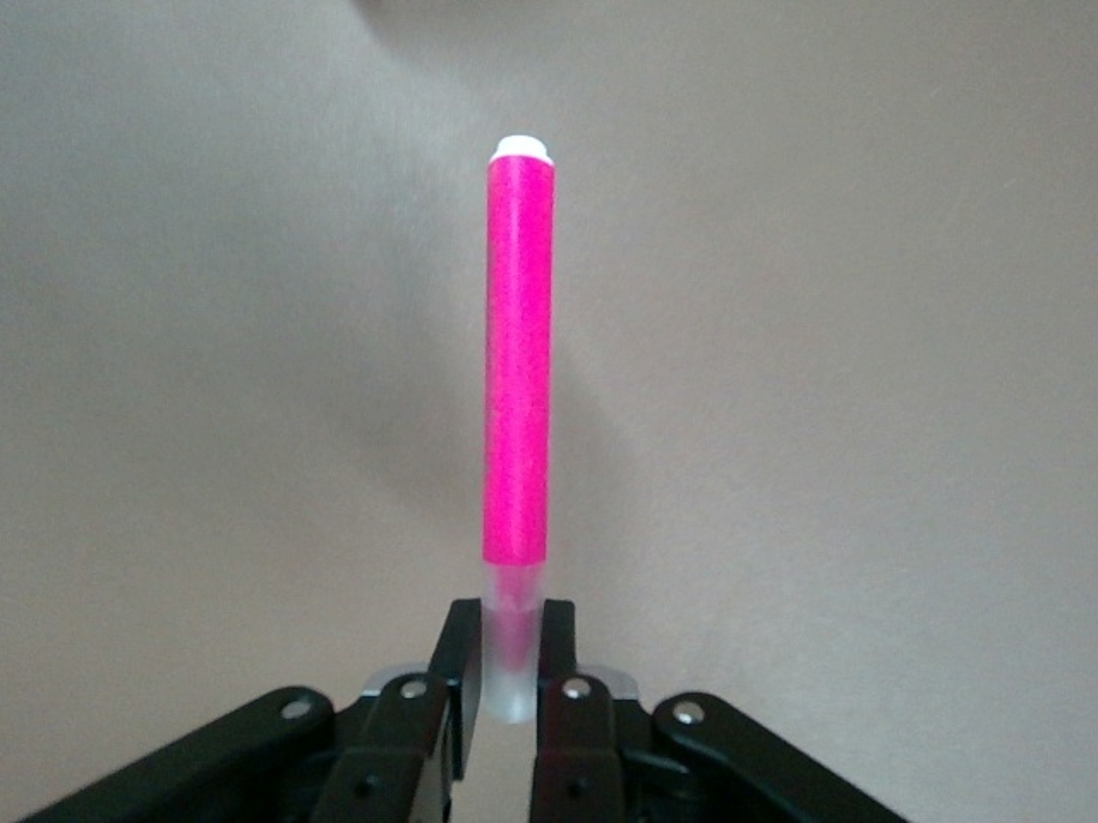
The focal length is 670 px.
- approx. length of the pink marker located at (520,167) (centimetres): 12.6
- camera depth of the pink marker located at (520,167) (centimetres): 12.8
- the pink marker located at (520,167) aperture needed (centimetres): 1.3
